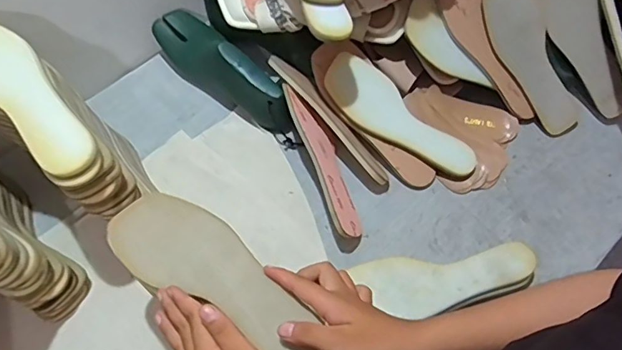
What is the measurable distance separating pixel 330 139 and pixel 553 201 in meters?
0.323

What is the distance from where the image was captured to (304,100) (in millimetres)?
675

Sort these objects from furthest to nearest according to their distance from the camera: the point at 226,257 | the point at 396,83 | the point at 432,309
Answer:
the point at 396,83 → the point at 432,309 → the point at 226,257

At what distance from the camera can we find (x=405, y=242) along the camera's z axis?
2.079 ft

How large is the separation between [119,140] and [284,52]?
0.850 ft

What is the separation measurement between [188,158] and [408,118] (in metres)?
0.303

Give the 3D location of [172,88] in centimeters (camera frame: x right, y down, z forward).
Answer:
(-19.6, -12.4, 77.4)

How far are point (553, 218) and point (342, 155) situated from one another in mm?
304

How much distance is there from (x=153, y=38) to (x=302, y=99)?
0.837ft

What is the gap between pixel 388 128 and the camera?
2.201 feet

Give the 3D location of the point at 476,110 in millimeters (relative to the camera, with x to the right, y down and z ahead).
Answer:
(243, -95, 696)

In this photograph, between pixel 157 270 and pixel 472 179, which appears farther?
pixel 472 179

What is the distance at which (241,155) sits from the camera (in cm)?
71.0

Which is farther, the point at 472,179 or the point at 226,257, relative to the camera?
the point at 472,179

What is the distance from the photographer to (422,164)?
67.0 centimetres

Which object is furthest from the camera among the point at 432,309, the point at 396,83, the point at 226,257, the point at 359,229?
the point at 396,83

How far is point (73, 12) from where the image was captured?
0.678 metres

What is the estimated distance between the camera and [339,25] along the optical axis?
59.0cm

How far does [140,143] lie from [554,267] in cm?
59.0

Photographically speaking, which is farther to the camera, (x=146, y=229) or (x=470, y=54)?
(x=470, y=54)

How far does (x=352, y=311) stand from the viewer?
0.402m

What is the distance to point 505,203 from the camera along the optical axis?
646 mm

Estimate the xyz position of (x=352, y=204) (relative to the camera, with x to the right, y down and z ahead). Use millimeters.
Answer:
(58, 39, 656)
